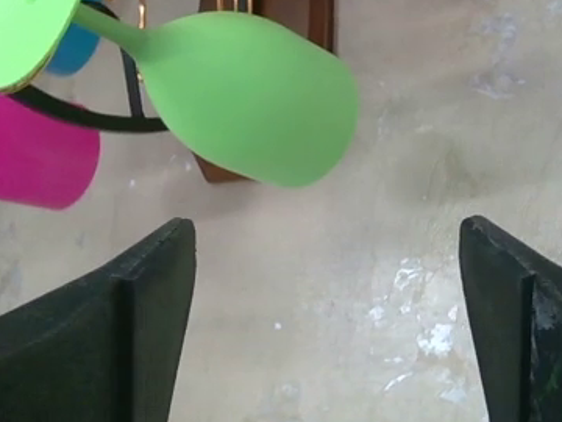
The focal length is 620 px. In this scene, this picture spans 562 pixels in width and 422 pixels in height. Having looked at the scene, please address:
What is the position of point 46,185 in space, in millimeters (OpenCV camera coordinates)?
(-158, -18, 426)

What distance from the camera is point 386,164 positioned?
0.42 meters

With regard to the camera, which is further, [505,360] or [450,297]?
[450,297]

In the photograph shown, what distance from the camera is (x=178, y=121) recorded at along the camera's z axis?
282 mm

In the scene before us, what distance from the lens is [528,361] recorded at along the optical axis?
0.327ft

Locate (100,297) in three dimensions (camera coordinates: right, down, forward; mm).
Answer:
(-28, 13, 98)

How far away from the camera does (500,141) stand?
14.51 inches

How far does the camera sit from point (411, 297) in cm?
39.3

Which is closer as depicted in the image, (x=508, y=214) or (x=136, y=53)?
(x=136, y=53)

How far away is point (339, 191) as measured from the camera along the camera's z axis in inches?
17.19

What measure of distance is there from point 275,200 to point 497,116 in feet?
0.58

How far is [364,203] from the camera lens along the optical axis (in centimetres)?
42.2

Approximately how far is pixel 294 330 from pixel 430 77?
0.660ft

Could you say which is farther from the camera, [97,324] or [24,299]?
[24,299]

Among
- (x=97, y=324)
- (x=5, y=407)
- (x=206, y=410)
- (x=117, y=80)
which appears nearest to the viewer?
(x=5, y=407)

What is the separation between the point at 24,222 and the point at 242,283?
1.029ft

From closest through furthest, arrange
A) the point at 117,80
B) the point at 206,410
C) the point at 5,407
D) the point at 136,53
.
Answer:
the point at 5,407
the point at 136,53
the point at 206,410
the point at 117,80

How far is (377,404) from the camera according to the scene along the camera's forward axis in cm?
39.9

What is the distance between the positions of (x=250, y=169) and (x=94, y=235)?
33.4cm

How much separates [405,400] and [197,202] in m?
0.23

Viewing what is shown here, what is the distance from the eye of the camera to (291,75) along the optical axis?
0.28m

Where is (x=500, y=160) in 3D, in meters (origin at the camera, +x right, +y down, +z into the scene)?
(0.135, -0.031, 0.367)

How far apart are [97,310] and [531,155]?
12.58 inches
